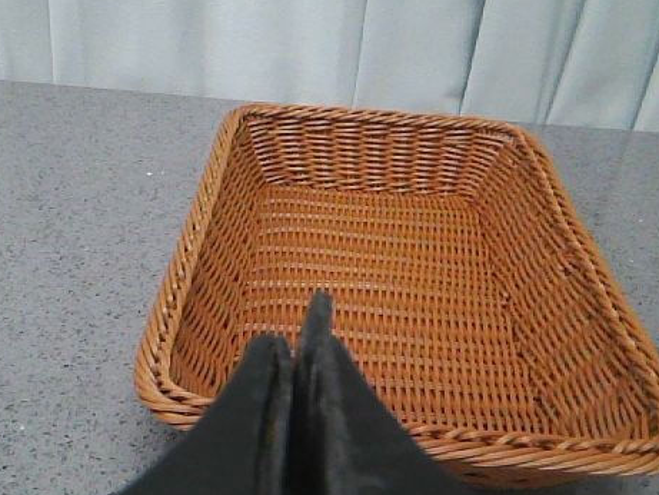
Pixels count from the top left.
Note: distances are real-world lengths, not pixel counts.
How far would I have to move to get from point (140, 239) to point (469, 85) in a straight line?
About 395mm.
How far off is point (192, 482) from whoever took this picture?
I'd say 72mm.
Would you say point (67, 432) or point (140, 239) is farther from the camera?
Looks like point (140, 239).
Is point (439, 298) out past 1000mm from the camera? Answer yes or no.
no
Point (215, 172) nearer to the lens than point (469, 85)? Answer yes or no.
yes
